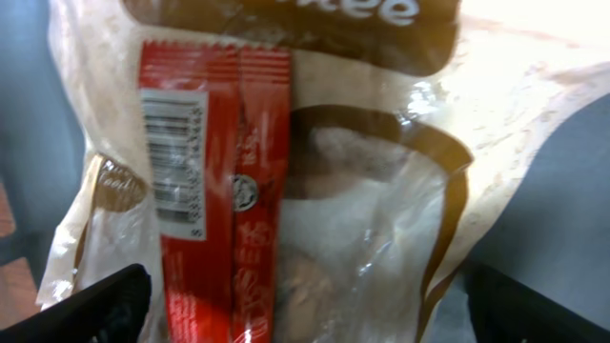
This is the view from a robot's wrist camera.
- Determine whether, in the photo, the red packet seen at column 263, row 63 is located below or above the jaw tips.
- above
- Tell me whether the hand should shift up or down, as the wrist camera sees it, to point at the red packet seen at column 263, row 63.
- up
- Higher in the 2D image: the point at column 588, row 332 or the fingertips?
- the fingertips
